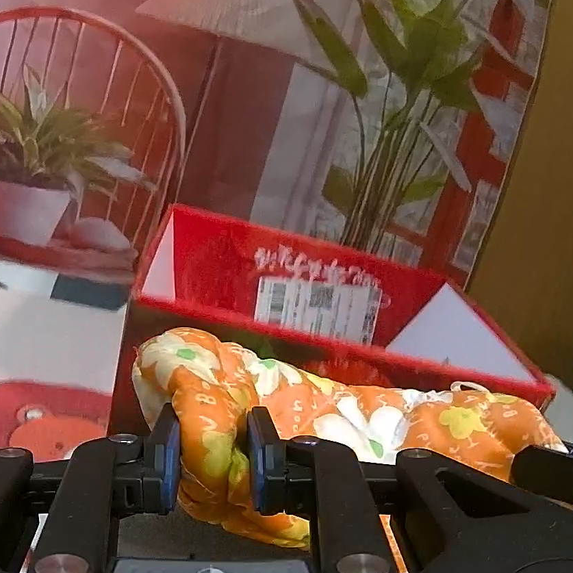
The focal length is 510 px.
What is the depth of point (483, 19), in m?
0.60
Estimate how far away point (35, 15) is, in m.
0.57
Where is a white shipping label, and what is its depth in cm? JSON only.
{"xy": [310, 307], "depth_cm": 50.9}
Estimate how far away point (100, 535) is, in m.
0.07
